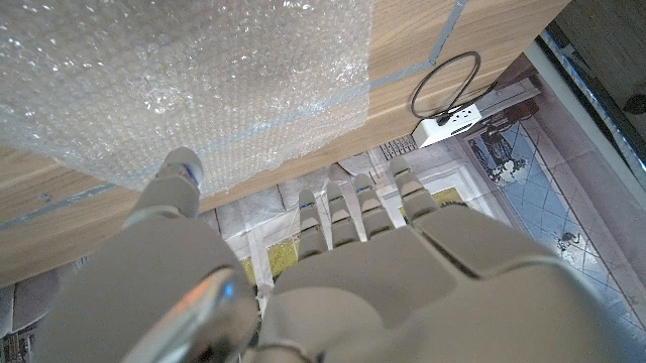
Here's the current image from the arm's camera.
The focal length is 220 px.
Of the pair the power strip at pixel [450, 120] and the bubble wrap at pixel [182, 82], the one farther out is the power strip.
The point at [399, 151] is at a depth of 60.3 centimetres.
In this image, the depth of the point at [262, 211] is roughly 59.6 centimetres.
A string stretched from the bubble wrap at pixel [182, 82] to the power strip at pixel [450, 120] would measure 54.7 centimetres.
